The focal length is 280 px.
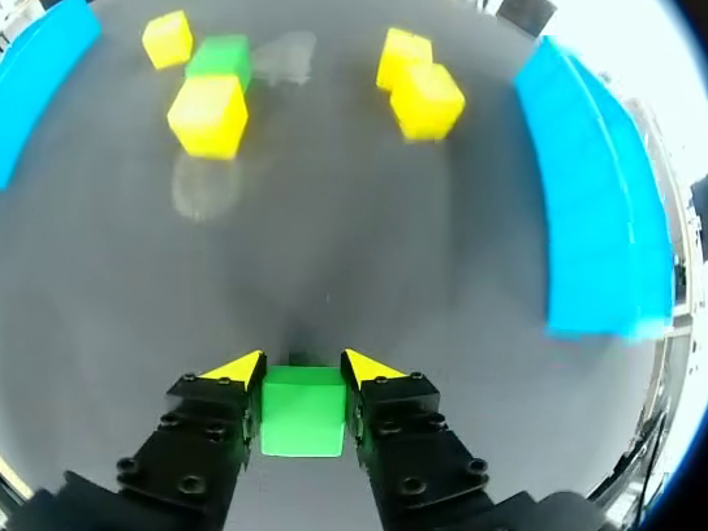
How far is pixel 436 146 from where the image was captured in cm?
15.2

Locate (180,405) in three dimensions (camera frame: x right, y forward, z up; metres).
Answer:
(-0.051, 0.063, -0.044)

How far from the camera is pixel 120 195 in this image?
11.4cm

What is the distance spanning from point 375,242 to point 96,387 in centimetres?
18.2

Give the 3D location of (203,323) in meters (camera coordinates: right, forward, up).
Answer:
(-0.070, 0.115, -0.028)

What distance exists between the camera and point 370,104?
150mm

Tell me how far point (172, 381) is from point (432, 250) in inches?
5.91

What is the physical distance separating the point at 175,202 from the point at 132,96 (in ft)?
0.370

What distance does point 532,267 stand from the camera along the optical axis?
0.500 feet

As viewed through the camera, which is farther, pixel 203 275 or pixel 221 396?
pixel 203 275

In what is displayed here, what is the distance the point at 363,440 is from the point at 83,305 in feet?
0.539

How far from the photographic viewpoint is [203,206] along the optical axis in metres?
0.123

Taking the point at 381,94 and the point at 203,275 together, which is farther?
the point at 381,94

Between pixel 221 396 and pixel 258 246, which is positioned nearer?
pixel 221 396

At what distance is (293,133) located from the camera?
0.451ft

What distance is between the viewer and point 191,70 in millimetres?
102

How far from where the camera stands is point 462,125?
0.160 meters

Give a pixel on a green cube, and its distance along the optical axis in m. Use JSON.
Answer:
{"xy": [302, 410], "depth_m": 0.091}
